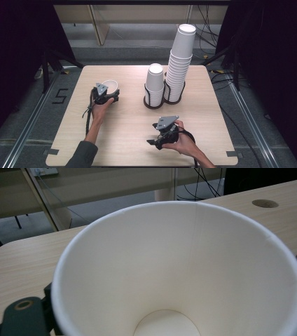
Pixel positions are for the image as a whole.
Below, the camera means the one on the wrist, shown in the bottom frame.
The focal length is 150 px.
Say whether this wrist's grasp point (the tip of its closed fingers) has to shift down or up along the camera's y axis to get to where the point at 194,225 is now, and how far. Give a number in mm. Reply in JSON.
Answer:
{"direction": "up", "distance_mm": 27}

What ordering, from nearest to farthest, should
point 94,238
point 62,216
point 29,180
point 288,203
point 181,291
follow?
point 94,238 → point 181,291 → point 288,203 → point 29,180 → point 62,216

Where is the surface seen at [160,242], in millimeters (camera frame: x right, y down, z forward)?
(10, -8, 129)

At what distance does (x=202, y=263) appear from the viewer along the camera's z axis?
12.4 centimetres

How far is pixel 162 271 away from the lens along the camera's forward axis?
0.147 m

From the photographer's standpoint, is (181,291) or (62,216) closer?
(181,291)

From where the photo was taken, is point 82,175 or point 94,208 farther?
point 94,208

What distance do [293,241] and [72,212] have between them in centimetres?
183.9

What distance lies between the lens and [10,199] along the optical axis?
1.221 metres

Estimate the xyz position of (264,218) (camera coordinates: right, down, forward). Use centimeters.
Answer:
(22.1, -6.4, 28.7)

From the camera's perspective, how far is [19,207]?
1.268 metres

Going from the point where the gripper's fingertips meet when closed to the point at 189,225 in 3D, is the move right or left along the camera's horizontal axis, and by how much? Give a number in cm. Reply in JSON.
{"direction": "right", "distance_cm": 2.1}

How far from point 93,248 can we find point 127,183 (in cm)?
147.2

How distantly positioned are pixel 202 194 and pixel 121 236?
182.6 cm

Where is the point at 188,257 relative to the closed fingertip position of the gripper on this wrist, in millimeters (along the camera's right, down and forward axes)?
(25, -3, 19)

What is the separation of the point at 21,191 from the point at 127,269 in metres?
1.549

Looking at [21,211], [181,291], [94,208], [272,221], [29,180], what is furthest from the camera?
[94,208]

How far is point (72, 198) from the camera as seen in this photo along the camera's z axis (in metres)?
1.356

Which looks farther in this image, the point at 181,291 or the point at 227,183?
the point at 227,183

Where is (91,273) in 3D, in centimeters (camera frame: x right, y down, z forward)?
(-3.3, 1.2, 8.9)

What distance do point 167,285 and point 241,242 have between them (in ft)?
0.290

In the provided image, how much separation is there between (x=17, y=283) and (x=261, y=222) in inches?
15.87

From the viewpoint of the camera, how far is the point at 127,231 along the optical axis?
11.1 cm

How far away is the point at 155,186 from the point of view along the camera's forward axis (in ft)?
4.893

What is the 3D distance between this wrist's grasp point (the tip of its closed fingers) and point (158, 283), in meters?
0.048

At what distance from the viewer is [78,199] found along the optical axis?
1.381 m

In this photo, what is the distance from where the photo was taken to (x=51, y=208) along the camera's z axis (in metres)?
1.337
